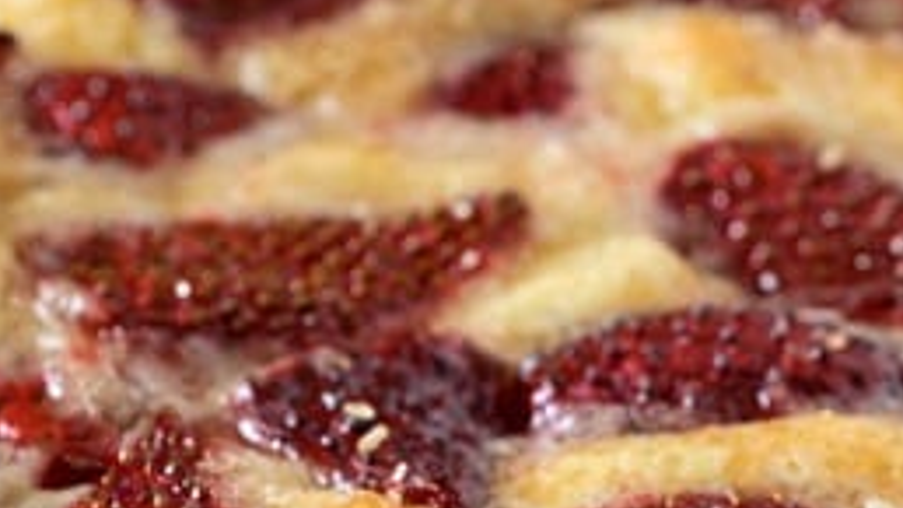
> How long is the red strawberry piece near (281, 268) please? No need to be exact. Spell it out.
Three centimetres.
